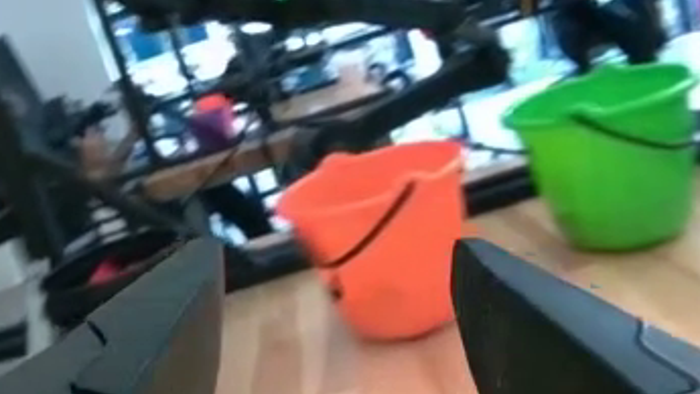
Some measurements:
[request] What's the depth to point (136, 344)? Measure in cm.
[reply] Looking through the camera, point (136, 344) is about 6.9 cm away.
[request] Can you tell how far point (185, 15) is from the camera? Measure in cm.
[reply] The z-distance from the camera to point (185, 15) is 63.4 cm.
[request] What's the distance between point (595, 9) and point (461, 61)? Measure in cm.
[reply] The distance from point (595, 9) to point (461, 61) is 393.1 cm.
